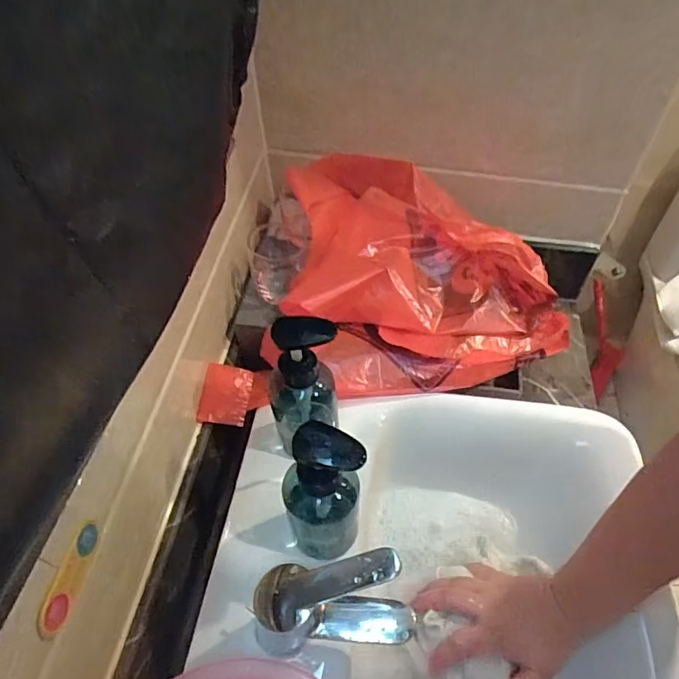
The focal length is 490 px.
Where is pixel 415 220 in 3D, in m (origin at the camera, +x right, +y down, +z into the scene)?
(0.099, -0.144, 0.633)

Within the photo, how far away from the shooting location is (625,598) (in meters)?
0.373

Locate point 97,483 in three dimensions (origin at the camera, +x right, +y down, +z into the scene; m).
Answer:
(-0.179, 0.110, 0.372)

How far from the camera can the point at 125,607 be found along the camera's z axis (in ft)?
1.328

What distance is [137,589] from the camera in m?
0.419

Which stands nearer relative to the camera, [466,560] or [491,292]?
[466,560]

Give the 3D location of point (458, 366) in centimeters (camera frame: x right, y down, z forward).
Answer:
(14.2, 3.4, 56.1)

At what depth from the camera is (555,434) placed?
540mm

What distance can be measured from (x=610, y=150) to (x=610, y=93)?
79 millimetres

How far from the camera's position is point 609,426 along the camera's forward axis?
530 mm

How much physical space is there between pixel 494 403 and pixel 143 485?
388 mm

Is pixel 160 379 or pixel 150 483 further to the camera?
pixel 160 379

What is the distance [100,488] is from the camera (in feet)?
1.226

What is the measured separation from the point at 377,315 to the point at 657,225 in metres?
1.164

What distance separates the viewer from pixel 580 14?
1.837 feet

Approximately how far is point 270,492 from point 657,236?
53.98 inches

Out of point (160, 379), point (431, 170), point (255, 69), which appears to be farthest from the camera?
point (431, 170)

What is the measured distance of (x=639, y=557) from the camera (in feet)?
1.224

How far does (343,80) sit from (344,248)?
21.0cm

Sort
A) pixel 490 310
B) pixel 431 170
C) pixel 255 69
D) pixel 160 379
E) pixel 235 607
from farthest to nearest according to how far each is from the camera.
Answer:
pixel 431 170, pixel 255 69, pixel 490 310, pixel 160 379, pixel 235 607

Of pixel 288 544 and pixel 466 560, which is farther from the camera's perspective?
pixel 466 560

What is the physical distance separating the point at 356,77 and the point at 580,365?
53.6cm

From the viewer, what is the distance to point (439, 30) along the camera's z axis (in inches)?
22.65
